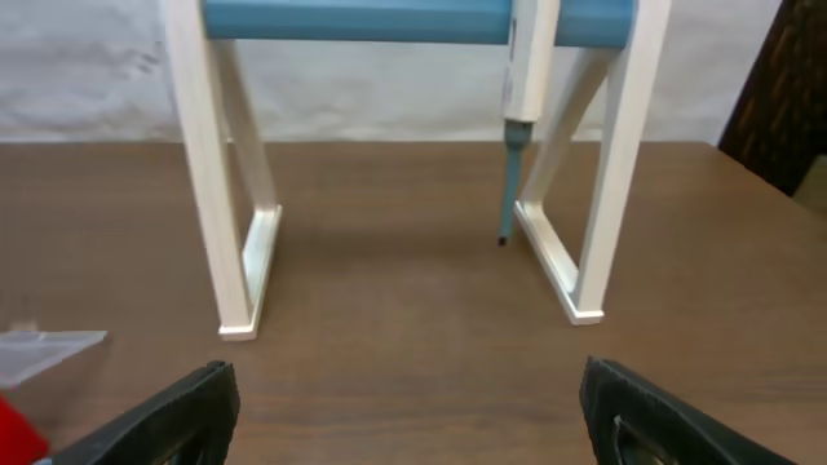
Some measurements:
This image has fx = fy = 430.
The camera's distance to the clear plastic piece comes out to thirty-one centimetres.
